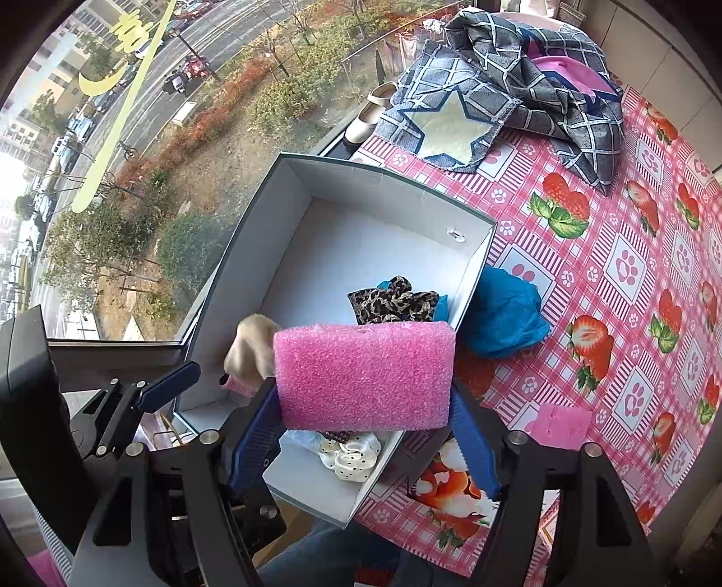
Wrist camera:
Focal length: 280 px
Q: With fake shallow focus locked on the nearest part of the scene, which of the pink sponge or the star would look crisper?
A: the pink sponge
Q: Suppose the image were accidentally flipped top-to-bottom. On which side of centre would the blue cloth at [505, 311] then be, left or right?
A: right
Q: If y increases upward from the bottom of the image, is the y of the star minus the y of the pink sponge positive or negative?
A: positive
